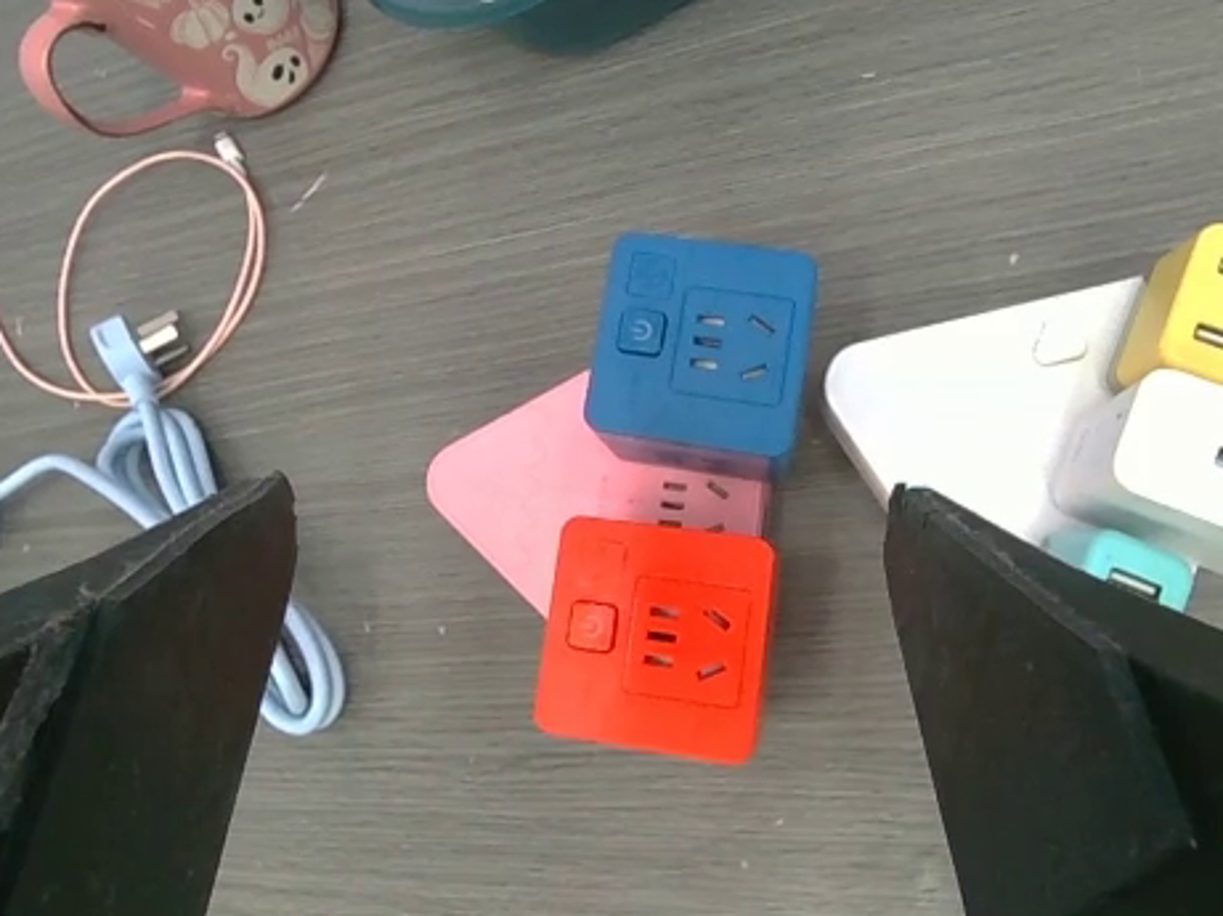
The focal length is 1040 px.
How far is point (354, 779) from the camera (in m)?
0.401
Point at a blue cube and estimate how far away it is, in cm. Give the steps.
Pixel: (699, 359)
Edge pixels: (597, 339), (805, 369)
Apparent size = √((805 − 597)² + (369 − 339)²) = 210 px
Real size ≈ 5.8 cm
Distance from the camera = focal length × real size / apparent size = 1040 × 5.8 / 210 = 28.7 cm
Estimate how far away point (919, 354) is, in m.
0.311
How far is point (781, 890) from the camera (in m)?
0.333
